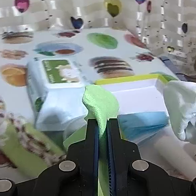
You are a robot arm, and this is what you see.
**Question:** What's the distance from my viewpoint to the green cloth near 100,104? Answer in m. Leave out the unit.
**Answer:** 0.125

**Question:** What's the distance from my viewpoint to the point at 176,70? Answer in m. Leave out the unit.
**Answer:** 0.819

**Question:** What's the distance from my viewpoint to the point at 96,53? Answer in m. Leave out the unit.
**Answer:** 0.524

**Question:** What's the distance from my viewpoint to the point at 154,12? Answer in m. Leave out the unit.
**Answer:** 0.724

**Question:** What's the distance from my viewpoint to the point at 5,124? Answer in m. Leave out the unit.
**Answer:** 0.265

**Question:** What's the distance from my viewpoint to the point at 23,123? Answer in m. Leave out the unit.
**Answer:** 0.265

